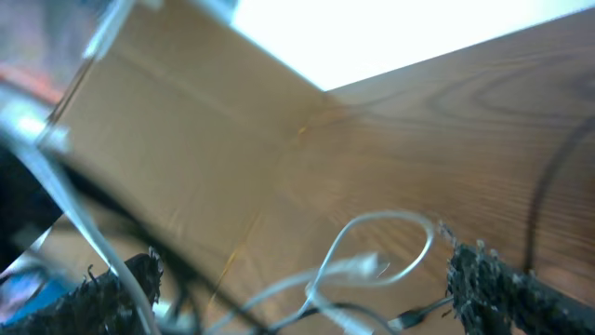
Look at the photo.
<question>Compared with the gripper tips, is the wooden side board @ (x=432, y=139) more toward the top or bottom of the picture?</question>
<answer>top</answer>
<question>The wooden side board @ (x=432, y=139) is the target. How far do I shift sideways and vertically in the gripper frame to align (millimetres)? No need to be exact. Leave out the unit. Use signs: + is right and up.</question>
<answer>+201, -77</answer>
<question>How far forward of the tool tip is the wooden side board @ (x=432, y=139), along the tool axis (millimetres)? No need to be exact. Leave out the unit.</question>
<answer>349</answer>
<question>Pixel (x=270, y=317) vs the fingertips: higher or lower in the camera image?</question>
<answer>lower</answer>
